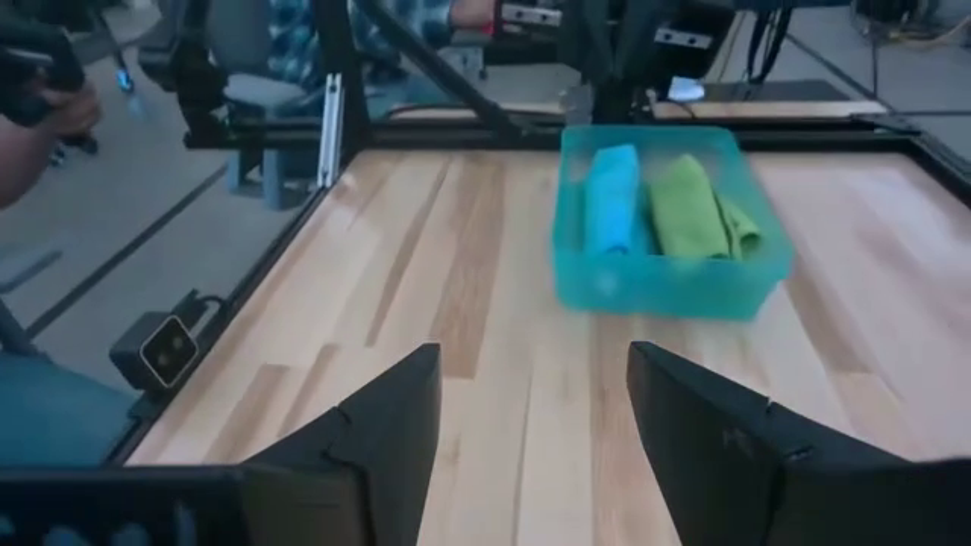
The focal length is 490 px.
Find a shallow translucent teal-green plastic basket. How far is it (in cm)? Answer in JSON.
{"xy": [634, 281], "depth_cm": 39.8}
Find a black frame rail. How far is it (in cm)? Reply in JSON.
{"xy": [493, 129], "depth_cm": 67.4}
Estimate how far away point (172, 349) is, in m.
0.375
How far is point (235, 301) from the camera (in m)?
0.451
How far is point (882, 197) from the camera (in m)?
0.545
